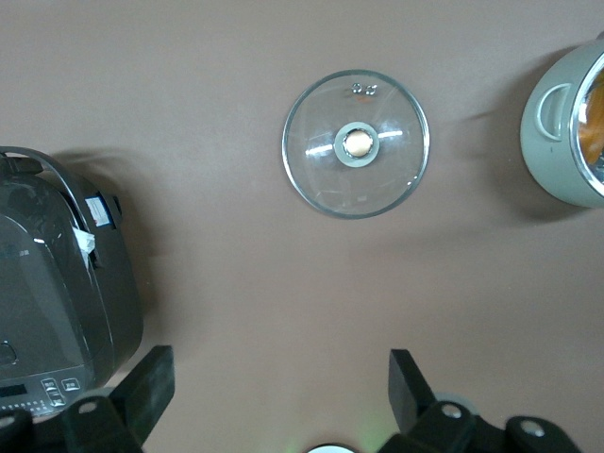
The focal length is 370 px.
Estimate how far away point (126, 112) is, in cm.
60.9
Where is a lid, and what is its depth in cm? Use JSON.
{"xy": [321, 180], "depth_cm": 61.7}
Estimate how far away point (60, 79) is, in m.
0.604
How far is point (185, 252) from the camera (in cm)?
64.8
